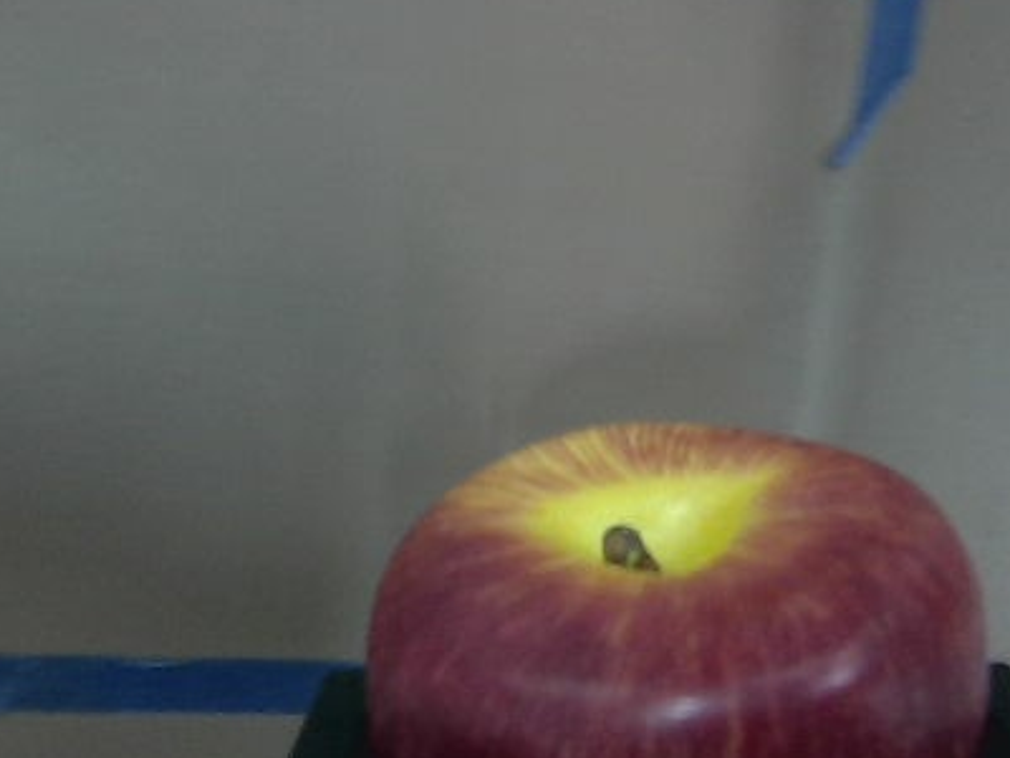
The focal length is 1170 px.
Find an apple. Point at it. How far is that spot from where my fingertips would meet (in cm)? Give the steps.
Where the fingertips would meet: pixel (663, 712), depth: about 16.0 cm
Apple: pixel (680, 653), depth: about 12.5 cm
Forward = object depth - fingertip depth = 12.5 - 16.0 = -3.5 cm
Right of the fingertips: about -0.1 cm
Down from the fingertips: about -1.9 cm
Total distance = sqrt(forward^2 + right^2 + down^2) = sqrt((-3.5)^2 + (-0.1)^2 + (-1.9)^2) = 4.0 cm
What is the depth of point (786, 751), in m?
0.120
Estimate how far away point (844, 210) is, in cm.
21.4
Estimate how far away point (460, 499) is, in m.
0.151
